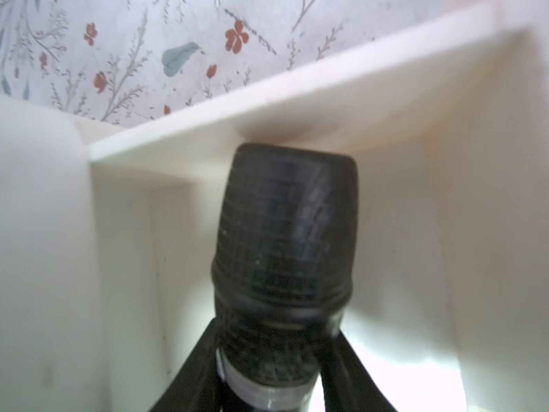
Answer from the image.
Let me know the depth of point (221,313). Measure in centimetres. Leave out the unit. 7
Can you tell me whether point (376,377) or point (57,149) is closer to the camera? point (57,149)
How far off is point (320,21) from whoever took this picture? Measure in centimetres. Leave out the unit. 12
